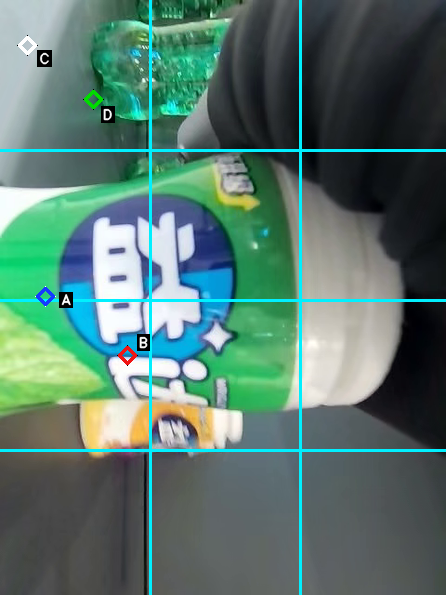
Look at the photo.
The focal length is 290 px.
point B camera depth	63 millimetres.
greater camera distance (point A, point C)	Point C.
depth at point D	225 millimetres.
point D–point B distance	235 millimetres.
